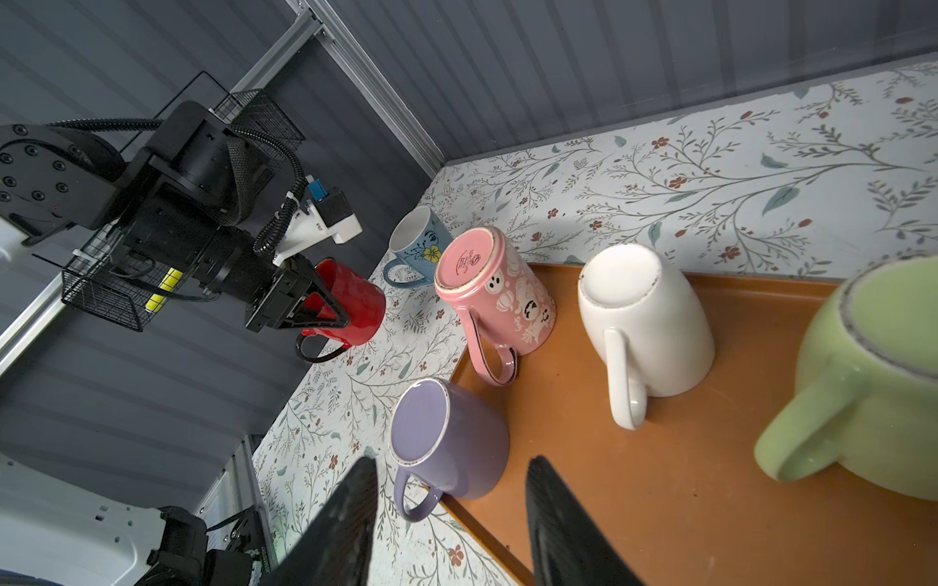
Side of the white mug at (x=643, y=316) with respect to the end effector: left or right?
Right
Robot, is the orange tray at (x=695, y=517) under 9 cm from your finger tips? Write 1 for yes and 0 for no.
0
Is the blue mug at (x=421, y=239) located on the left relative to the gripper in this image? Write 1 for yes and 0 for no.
1
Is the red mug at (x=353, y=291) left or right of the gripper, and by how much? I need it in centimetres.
Left by 12.5 cm
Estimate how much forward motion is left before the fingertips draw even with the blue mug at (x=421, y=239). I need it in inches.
14.1 in
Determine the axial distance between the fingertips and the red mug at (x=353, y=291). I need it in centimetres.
29.0 cm
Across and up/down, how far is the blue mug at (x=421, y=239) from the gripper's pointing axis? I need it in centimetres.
Left by 4.8 cm, down by 5.4 cm
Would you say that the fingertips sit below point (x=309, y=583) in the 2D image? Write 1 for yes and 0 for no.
0
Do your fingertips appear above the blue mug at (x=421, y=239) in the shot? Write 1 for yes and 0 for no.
0
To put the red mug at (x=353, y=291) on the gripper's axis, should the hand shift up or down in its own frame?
Down
